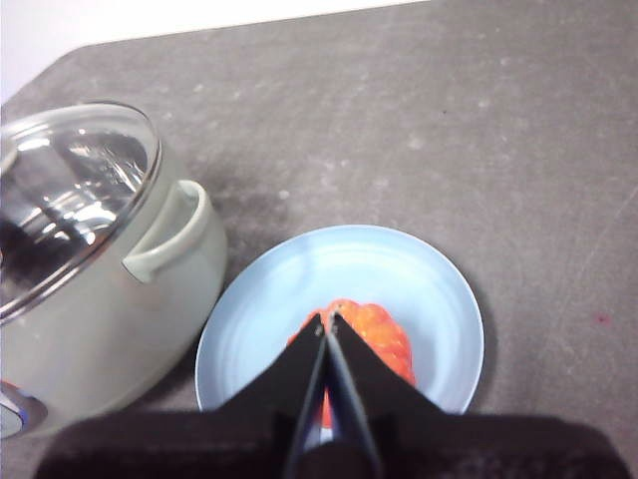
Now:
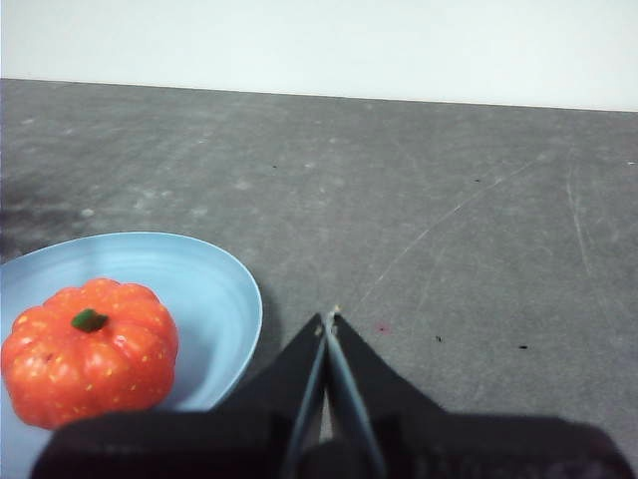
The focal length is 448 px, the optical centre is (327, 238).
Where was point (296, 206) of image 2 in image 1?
[479, 164]
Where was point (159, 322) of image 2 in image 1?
[400, 345]
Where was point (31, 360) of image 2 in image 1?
hidden
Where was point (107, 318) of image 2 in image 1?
hidden
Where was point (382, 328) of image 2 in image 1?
[602, 319]
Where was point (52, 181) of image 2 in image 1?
[243, 160]
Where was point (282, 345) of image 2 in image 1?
[500, 340]
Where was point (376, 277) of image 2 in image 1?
[586, 254]
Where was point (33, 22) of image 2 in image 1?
out of view
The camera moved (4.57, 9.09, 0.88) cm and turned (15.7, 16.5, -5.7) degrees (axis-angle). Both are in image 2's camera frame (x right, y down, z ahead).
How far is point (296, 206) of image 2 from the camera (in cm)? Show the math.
Match in image 1: (479, 164)
Lens distortion: small
Without the rotation = (479, 164) rotated by (-15.7, -16.5, 5.7) degrees = (344, 297)
Shift in y = 297 − 206 = 91 px
Pixels from centre = 297 − 238 = 59 px
Depth = (focal length × move down − pixels from centre × move ahead) / shift = (448 × 9.09 − 59 × 0.88) / 91 = (4072.32 − 51.92) / 91 = 4020.4 / 91 = 44.2 cm
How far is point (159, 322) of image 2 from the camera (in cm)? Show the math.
Match in image 1: (400, 345)
Lens distortion: small
Without the rotation = (400, 345) rotated by (-15.7, -16.5, 5.7) degrees = (251, 489)
Shift in y = 489 − 322 = 167 px
Pixels from centre = 489 − 238 = 251 px
Depth = (focal length × move down − pixels from centre × move ahead) / shift = (448 × 9.09 − 251 × 0.88) / 167 = (4072.32 − 220.88) / 167 = 3851.44 / 167 = 23.1 cm
